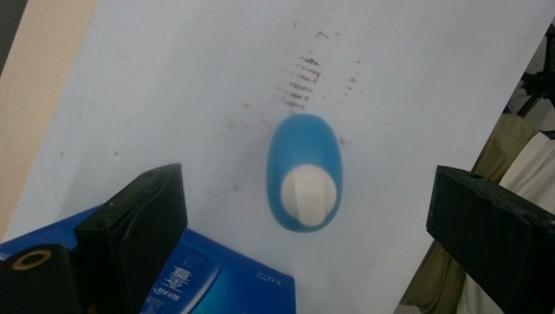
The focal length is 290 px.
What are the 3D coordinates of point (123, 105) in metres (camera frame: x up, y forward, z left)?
(0.064, 0.349, 0.191)

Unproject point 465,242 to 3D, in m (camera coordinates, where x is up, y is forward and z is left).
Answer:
(-0.025, 0.081, -0.054)

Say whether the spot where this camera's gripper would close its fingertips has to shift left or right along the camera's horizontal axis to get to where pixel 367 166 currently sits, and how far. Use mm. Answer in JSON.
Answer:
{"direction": "right", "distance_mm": 101}

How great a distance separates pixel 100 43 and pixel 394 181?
0.399 m

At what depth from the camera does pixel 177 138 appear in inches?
13.87

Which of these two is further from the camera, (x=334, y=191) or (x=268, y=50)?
(x=268, y=50)

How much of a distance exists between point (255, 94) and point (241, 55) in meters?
0.050

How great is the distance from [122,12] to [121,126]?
0.448 feet

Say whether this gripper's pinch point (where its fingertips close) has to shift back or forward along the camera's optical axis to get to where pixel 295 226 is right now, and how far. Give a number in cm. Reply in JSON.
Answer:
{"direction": "forward", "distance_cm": 6.9}

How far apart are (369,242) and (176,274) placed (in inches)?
9.21

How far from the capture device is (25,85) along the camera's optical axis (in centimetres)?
36.7

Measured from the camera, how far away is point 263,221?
36.1 centimetres

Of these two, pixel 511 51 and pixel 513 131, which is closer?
pixel 511 51

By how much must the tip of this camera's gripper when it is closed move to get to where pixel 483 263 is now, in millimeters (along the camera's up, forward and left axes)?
(-21, -39, -45)

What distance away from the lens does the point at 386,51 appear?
0.339 metres

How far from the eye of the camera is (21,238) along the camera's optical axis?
0.734 feet

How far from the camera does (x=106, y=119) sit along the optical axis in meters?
0.351

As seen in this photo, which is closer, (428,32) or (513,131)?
(428,32)

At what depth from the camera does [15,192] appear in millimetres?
378

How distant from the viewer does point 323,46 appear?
339mm

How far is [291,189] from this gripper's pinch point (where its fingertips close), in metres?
0.052

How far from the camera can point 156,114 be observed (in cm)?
35.0

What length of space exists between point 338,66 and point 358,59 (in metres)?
0.025

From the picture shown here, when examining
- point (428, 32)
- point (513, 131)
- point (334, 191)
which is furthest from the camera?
point (513, 131)

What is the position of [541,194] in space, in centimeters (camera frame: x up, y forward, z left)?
(-5.5, 42.1, -39.3)

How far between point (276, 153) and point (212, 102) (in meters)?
0.185

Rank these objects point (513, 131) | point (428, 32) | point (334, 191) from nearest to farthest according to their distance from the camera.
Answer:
point (334, 191)
point (428, 32)
point (513, 131)
